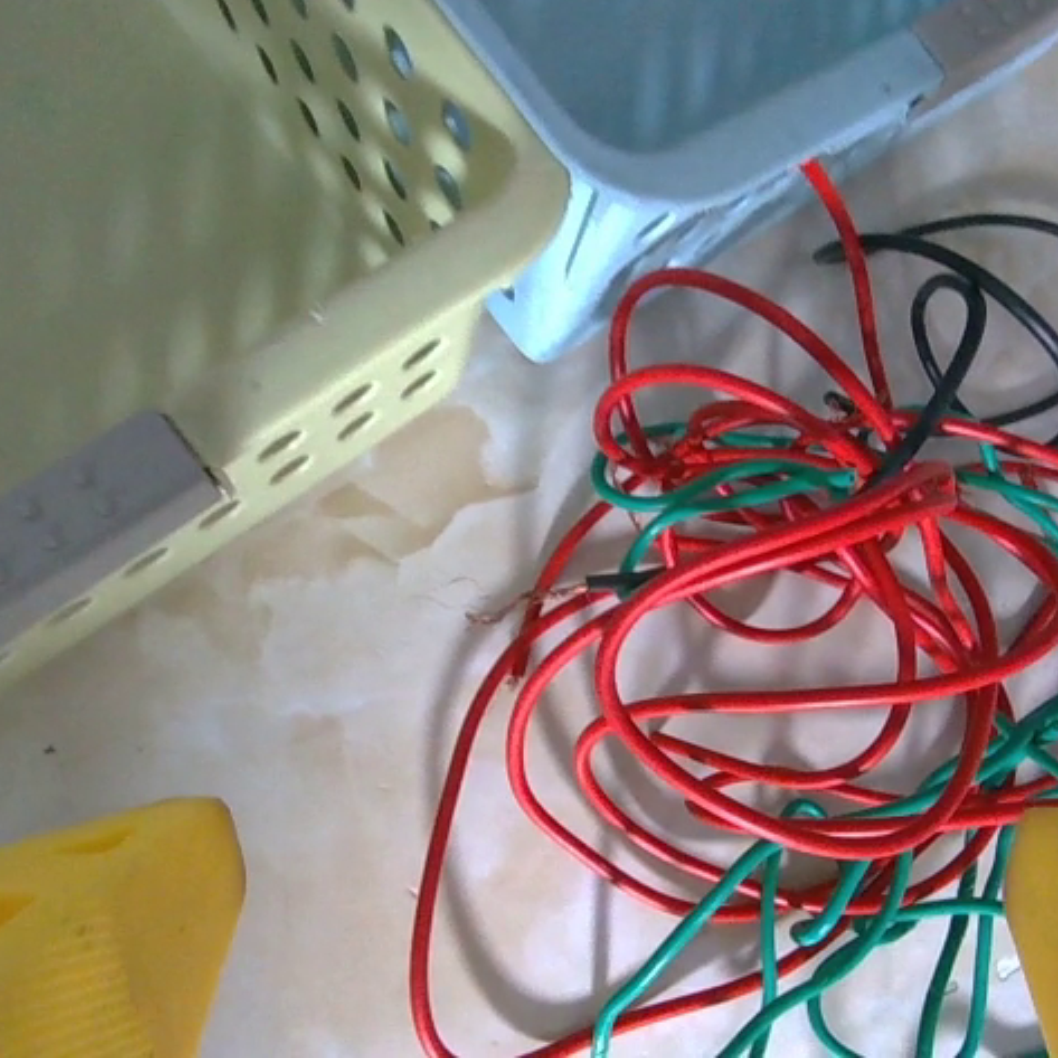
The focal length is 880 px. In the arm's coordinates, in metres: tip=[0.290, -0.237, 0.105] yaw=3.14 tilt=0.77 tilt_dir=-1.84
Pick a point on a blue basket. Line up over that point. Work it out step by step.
Blue basket: pixel (683, 97)
Going straight down, the gripper lands at: (510, 817)
Offset right in the image ≈ 0.036 m
Offset up in the image ≈ 0.178 m
Image right, in the arm's axes = (cos(yaw), sin(yaw)) = (cos(3.14), sin(3.14)) = (-1.000, 0.002)
Image up, in the arm's axes = (-sin(yaw), cos(yaw)) = (-0.002, -1.000)
Move = offset right × image right + offset up × image up = 0.036 × (-1.000, 0.002) + 0.178 × (-0.002, -1.000) = (-0.036, -0.178) m
New position = tip + move = (0.290, -0.237) + (-0.036, -0.178) = (0.254, -0.415) m
Distance to move = √((-0.036)² + (-0.178)²) = 0.182 m
Lined up before the move (within 0.02 m)? 0.182 ≥ 0.02, so no
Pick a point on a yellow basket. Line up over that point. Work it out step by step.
Yellow basket: pixel (220, 218)
Going straight down, the gripper lands at: (510, 817)
Offset right in the image ≈ -0.070 m
Offset up in the image ≈ 0.125 m
Image right, in the arm's axes = (cos(yaw), sin(yaw)) = (cos(3.14), sin(3.14)) = (-1.000, 0.002)
Image up, in the arm's axes = (-sin(yaw), cos(yaw)) = (-0.002, -1.000)
Move = offset right × image right + offset up × image up = -0.070 × (-1.000, 0.002) + 0.125 × (-0.002, -1.000) = (0.070, -0.125) m
New position = tip + move = (0.290, -0.237) + (0.070, -0.125) = (0.360, -0.362) m
Distance to move = √(0.070² + (-0.125)²) = 0.143 m
Lined up before the move (within 0.02 m)? 0.143 ≥ 0.02, so no
